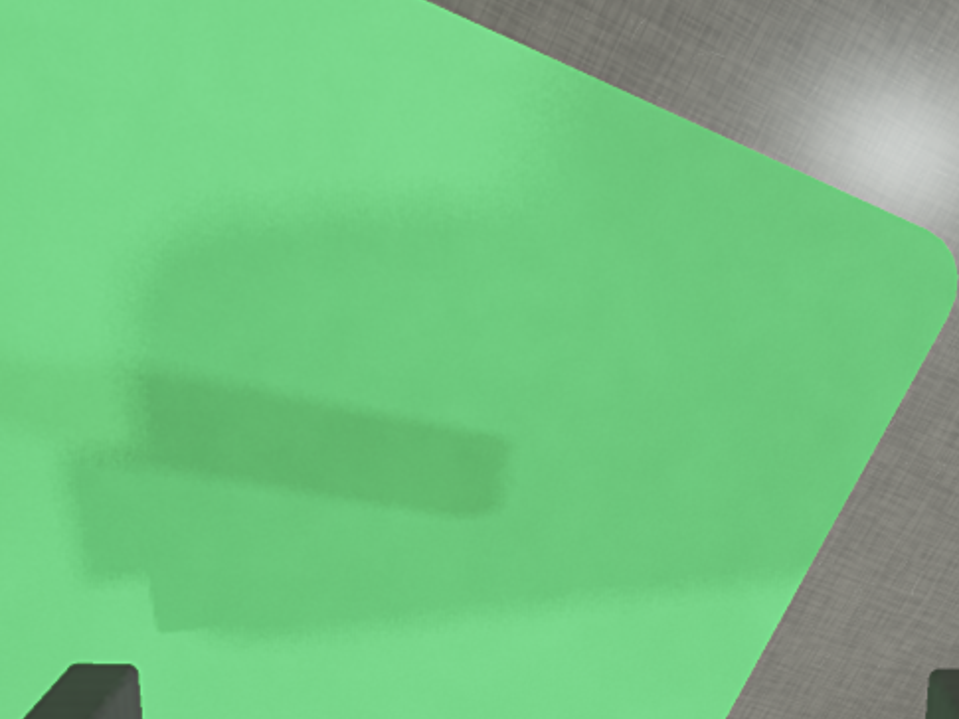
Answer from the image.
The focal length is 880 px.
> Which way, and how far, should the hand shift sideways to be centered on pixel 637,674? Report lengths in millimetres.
right: 17 millimetres
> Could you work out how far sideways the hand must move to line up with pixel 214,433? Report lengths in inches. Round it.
left: 2 inches
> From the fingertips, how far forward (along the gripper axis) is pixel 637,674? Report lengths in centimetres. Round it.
about 4 centimetres
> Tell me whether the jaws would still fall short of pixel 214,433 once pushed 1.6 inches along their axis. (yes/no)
no
